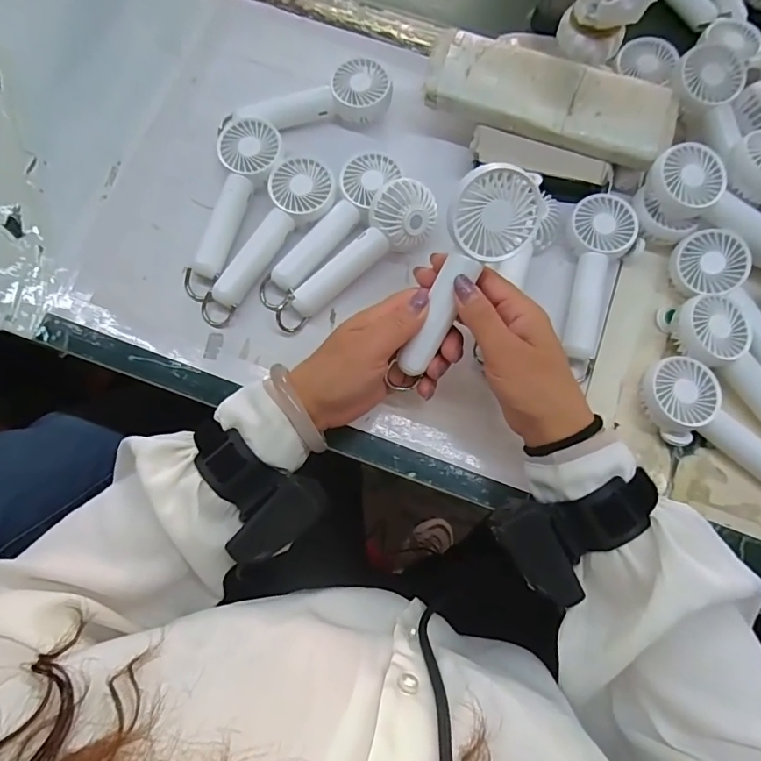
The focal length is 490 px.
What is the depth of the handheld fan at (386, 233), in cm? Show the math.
Edges: (421, 183), (293, 333)
True size ~ 16.9 cm
Size in pixels = sqrt((421 - 293)**2 + (333 - 183)**2) = 197 px
Distance from the camera = focal length * true size / size in pixels = 490 * 16.9 / 197 = 42.0 cm
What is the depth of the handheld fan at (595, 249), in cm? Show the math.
Edges: (623, 198), (566, 355)
True size ~ 14.4 cm
Size in pixels = sqrt((623 - 566)**2 + (355 - 198)**2) = 167 px
Distance from the camera = focal length * true size / size in pixels = 490 * 14.4 / 167 = 42.3 cm
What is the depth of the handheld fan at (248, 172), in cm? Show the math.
Edges: (246, 117), (199, 301)
True size ~ 16.7 cm
Size in pixels = sqrt((246 - 199)**2 + (301 - 117)**2) = 190 px
Distance from the camera = focal length * true size / size in pixels = 490 * 16.7 / 190 = 43.1 cm
